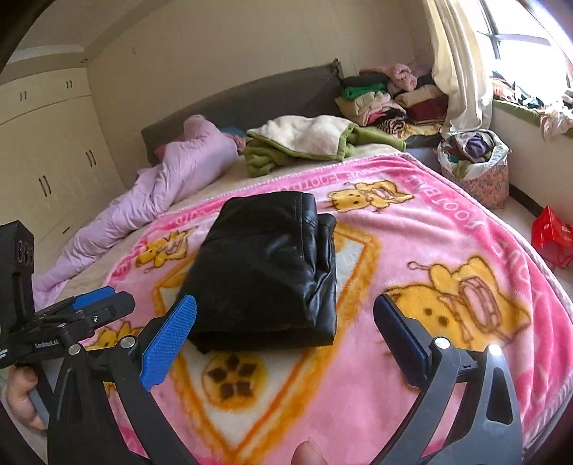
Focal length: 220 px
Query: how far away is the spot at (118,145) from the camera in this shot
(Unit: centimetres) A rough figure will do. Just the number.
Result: 207
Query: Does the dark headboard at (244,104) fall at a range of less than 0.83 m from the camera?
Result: No.
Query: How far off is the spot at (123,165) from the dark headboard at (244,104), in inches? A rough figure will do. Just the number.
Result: 73
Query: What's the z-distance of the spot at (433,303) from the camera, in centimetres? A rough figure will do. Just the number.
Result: 23
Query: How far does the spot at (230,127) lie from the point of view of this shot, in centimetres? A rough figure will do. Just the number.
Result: 156
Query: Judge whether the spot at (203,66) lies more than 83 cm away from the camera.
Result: Yes.
